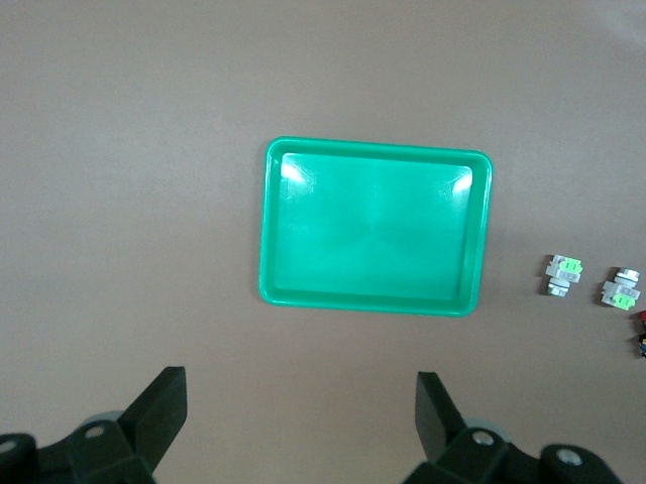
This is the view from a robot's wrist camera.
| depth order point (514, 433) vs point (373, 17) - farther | point (514, 433) |
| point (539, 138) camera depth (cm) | 59.6 |
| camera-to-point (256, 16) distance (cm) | 56.6 |
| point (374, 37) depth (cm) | 57.3 |
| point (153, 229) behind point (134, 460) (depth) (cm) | 51.6 |
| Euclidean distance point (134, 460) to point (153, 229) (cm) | 56.7 |
